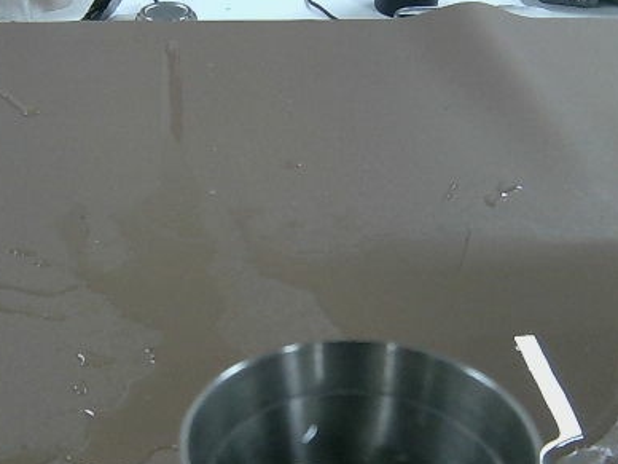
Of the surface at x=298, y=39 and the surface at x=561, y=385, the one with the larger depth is the surface at x=298, y=39.
